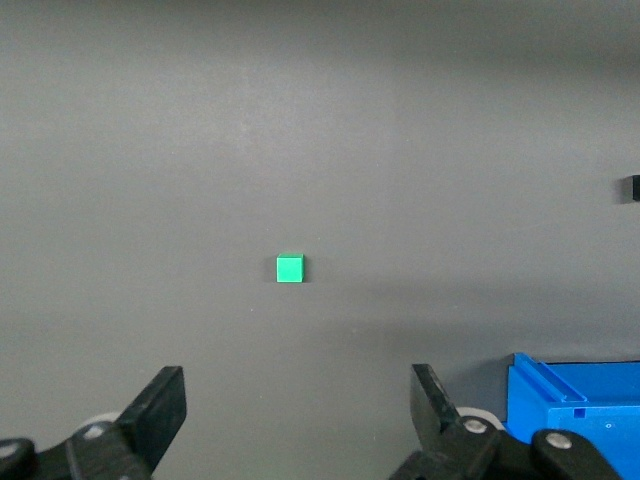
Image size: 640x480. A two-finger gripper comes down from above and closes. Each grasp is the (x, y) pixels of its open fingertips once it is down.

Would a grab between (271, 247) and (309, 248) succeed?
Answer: No

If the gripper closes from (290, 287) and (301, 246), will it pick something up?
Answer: Yes

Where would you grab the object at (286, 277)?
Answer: [[271, 266], [309, 267]]

